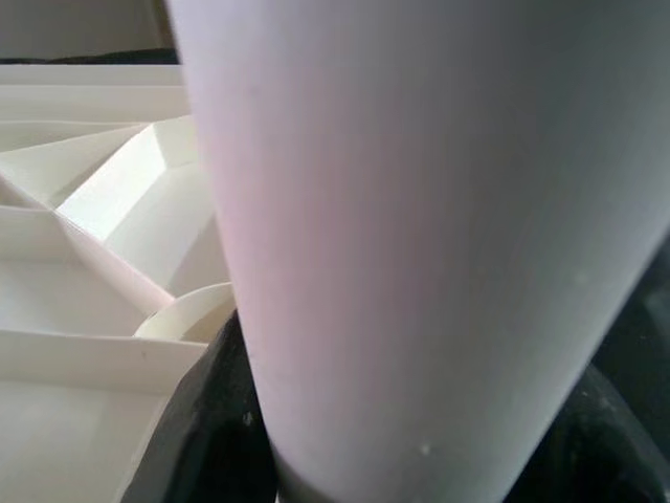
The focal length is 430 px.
Question: Of the surface at (272,408) and the surface at (402,97), is the latter farther from the camera?
Answer: no

Question: how far away is the leg at (440,240) from the surface at (655,132)
Round it. Don't use digits.
Answer: two centimetres

Question: How much distance separates the camera from the leg at (440,240)? Round it. Don't use digits.
Answer: five centimetres

Question: Any idea how far the surface at (272,408) is from the surface at (488,117)? Round it. Don't use digits.
Answer: five centimetres

Question: I'd like to know the distance between the surface at (405,267) and the surface at (246,140). Round it. Don't use digits.
Answer: two centimetres

